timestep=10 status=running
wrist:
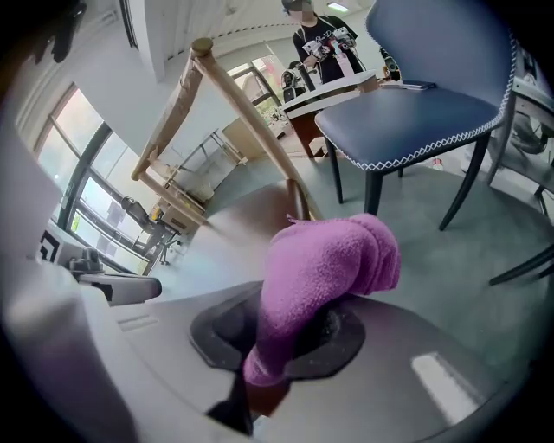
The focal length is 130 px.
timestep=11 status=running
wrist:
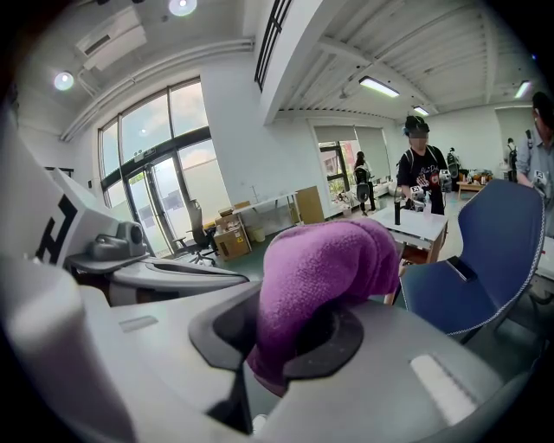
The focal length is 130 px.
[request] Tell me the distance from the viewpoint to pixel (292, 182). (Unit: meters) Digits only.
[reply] 2.78
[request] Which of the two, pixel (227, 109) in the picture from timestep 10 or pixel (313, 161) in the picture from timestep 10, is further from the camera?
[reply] pixel (227, 109) in the picture from timestep 10
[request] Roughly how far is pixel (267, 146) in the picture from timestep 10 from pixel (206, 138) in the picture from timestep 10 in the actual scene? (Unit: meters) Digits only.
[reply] 2.10
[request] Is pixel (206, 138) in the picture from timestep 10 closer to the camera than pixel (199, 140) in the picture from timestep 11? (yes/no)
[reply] Yes.
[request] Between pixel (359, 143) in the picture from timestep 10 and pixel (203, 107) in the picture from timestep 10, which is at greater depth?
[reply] pixel (203, 107) in the picture from timestep 10
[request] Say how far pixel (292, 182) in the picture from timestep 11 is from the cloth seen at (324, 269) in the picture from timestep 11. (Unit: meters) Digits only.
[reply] 2.85
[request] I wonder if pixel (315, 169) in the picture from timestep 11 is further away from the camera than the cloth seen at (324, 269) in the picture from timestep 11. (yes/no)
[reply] Yes.
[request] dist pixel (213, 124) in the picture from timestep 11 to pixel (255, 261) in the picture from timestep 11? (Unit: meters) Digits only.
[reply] 2.77
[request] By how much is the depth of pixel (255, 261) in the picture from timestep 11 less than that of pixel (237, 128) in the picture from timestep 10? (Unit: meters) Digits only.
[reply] 0.40
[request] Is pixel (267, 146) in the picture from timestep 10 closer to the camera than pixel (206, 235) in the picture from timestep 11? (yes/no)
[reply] Yes.
